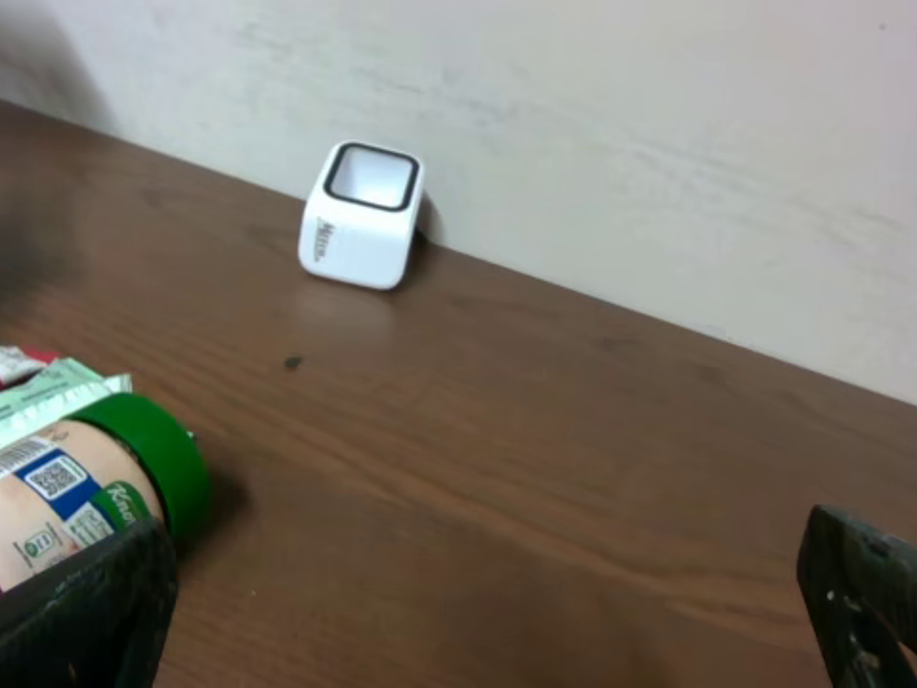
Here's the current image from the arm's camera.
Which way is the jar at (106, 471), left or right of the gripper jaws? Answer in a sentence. Horizontally, the jar at (106, 471) is offset from the gripper to the left.
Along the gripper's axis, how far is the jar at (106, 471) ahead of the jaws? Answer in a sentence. The fingertips would come level with the jar at (106, 471) after a forward move of 109 mm.
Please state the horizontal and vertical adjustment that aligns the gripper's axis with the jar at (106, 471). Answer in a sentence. It's 133 mm left and 63 mm down in the gripper's frame.
